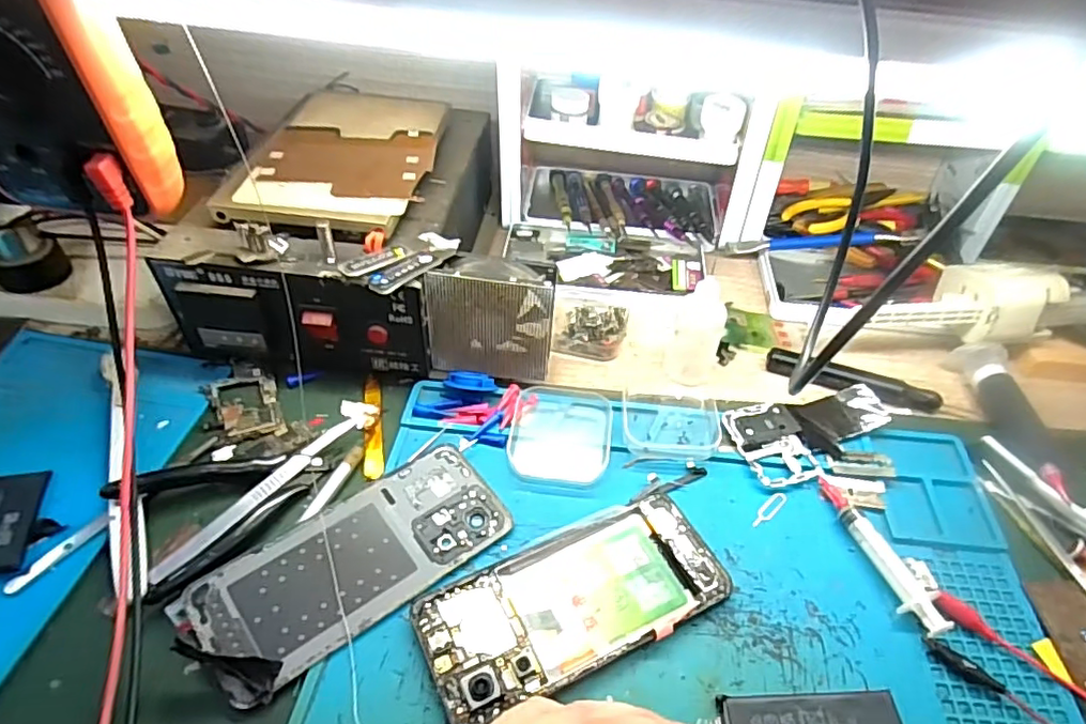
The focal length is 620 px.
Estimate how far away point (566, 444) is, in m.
0.388
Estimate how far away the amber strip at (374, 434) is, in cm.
40.2
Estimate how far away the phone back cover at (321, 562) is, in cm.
33.1
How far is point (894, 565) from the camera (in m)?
0.349
